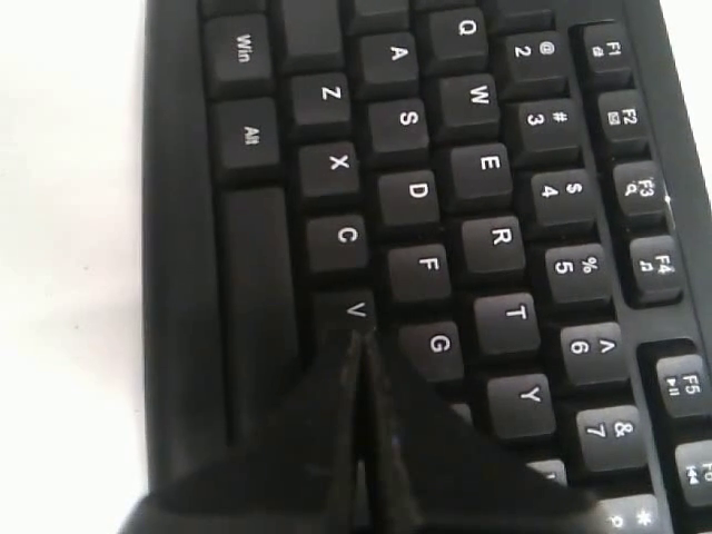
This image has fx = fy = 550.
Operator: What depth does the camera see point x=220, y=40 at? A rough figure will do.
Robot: The depth is 0.15 m.
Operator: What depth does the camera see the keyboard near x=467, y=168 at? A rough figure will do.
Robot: The depth is 0.14 m.
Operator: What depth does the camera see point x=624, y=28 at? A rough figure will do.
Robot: The depth is 0.15 m.
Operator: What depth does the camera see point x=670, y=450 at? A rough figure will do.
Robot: The depth is 0.13 m.
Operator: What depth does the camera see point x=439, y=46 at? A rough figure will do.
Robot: The depth is 0.15 m.
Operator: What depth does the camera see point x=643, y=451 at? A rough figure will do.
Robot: The depth is 0.13 m.
